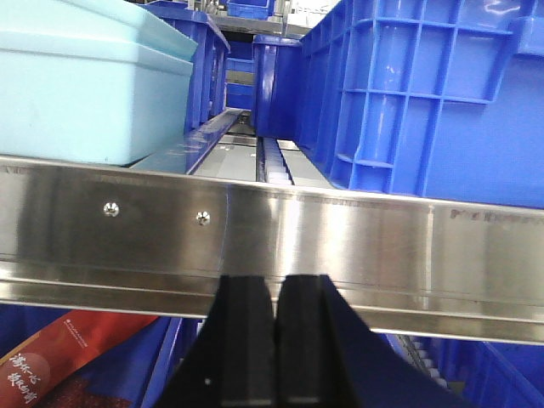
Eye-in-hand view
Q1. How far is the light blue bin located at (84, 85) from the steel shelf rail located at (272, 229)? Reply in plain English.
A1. Going straight from the light blue bin located at (84, 85) to the steel shelf rail located at (272, 229) covers 19 centimetres.

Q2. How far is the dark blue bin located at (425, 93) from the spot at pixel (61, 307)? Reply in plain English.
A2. Going straight from the dark blue bin located at (425, 93) to the spot at pixel (61, 307) covers 29 centimetres.

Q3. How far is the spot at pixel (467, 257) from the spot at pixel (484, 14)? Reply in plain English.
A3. Going straight from the spot at pixel (467, 257) to the spot at pixel (484, 14) covers 17 centimetres.

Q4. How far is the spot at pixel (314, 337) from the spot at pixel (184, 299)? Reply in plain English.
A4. Going straight from the spot at pixel (314, 337) to the spot at pixel (184, 299) covers 20 centimetres.

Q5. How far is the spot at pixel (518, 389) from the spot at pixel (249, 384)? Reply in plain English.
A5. Going straight from the spot at pixel (518, 389) to the spot at pixel (249, 384) covers 72 centimetres.

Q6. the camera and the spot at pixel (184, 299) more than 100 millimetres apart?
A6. yep

